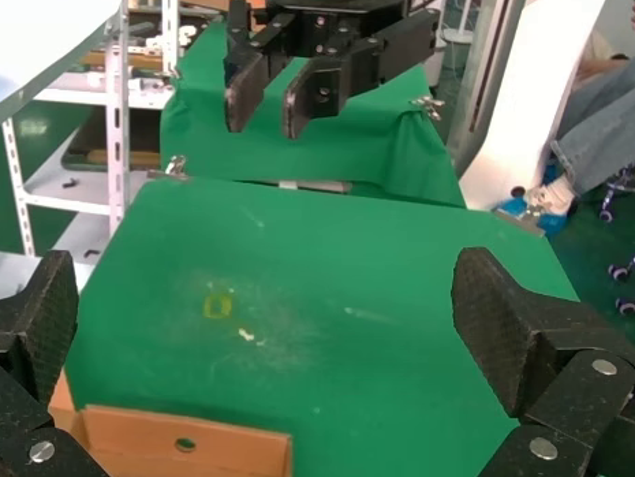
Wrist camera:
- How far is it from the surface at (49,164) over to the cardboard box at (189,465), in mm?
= 1362
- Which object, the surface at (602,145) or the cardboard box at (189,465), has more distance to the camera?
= surface at (602,145)
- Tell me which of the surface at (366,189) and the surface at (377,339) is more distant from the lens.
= surface at (366,189)
